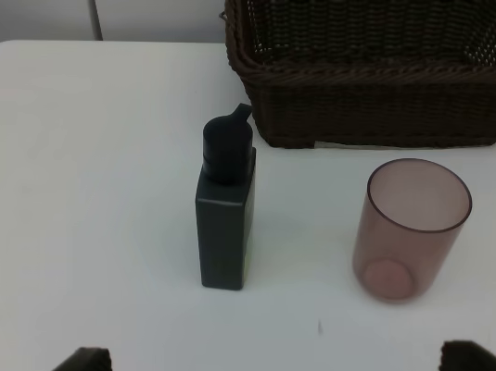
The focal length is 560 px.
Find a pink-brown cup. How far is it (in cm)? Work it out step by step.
Position in the image: (416, 210)
Edge pixels: (368, 290), (437, 164)
Apparent size = sqrt((437 - 368)**2 + (290 - 164)**2) = 144 px
Real size ~ 10.7 cm
Distance = focal length * real size / apparent size = 560 * 10.7 / 144 = 41.6 cm
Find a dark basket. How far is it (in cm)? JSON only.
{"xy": [396, 73], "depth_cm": 46.5}
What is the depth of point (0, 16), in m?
0.681
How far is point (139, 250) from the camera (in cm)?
46.6
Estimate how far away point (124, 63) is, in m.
0.636
